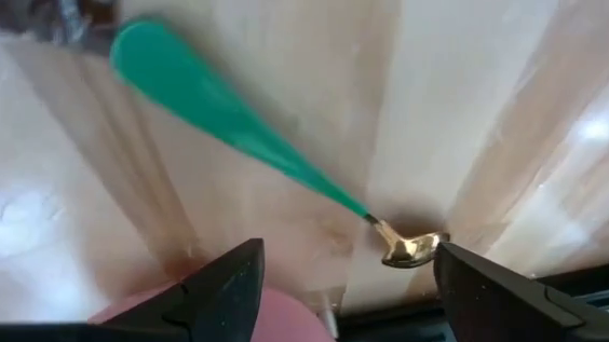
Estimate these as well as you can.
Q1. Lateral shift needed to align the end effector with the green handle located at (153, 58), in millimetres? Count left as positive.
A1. 48

